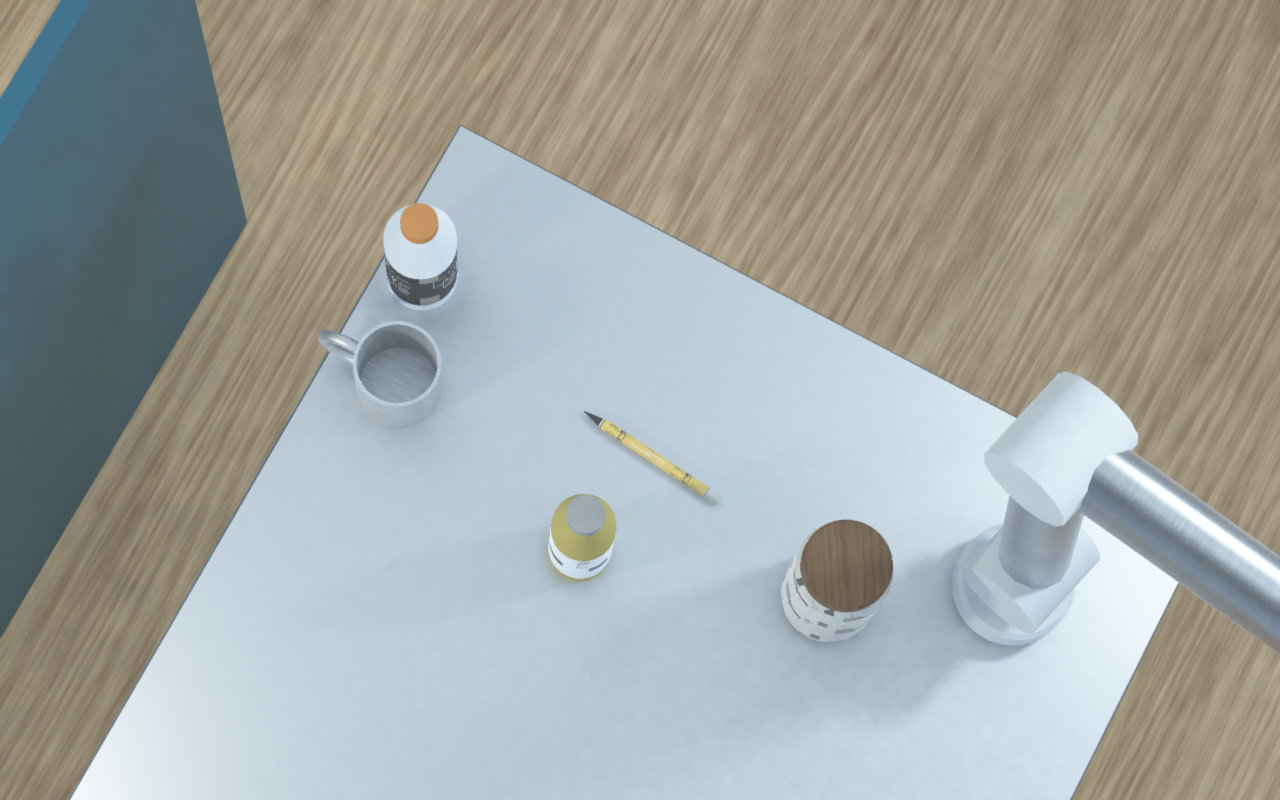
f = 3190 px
Say the depth of the bottle located at <421, 256>.
~2.53 m

what is distance between the mug located at <392, 371> and the jar located at <837, 580>
~0.43 m

Compute the depth of pixel <1254, 721> in camera coordinates.
~3.37 m

distance from the bottle located at <421, 256> to pixel <295, 617>?
~0.31 m

What's the z-distance of the jar located at <837, 580> from the camera?
~2.47 m

For this image, determine the depth of the mug located at <392, 371>.
~2.63 m

